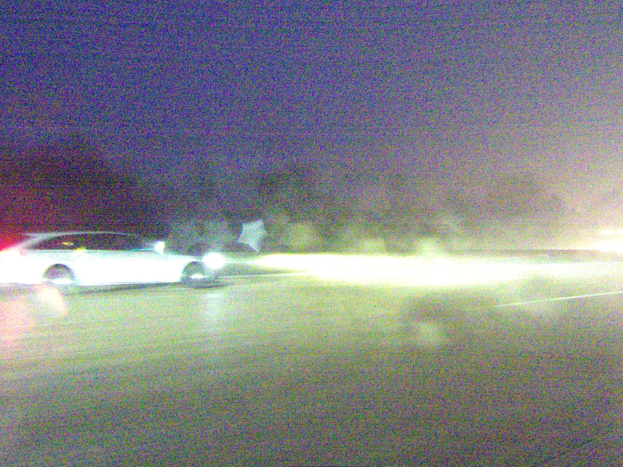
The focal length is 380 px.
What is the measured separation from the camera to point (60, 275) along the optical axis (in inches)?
363

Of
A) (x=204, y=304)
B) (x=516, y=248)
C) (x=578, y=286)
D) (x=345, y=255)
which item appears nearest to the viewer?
(x=204, y=304)

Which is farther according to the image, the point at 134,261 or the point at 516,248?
the point at 516,248

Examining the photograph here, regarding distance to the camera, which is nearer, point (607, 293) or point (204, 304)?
point (204, 304)

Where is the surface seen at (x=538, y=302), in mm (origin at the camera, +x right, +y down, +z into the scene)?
(5114, 1500, 8325)

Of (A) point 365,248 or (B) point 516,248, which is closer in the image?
(A) point 365,248

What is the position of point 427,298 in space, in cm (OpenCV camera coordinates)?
(278, 149, 897)

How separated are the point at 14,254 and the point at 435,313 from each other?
9061 mm

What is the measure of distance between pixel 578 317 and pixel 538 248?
749 inches

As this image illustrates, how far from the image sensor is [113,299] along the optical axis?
331 inches

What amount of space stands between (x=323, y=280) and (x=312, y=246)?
7.32m

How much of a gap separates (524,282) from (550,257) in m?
14.0

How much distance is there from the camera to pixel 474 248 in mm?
20637

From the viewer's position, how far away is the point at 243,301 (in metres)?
8.38

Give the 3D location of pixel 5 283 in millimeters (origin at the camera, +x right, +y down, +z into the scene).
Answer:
(-6574, 1027, 8684)

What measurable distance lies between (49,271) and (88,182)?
42086 mm

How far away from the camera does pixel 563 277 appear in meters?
13.7

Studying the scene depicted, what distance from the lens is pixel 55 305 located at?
7.63m

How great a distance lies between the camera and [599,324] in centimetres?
630

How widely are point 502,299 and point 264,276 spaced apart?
739 cm

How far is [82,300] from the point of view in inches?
325

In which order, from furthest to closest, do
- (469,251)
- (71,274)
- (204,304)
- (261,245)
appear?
(469,251) → (261,245) → (71,274) → (204,304)

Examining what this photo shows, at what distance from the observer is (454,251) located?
19.9 metres
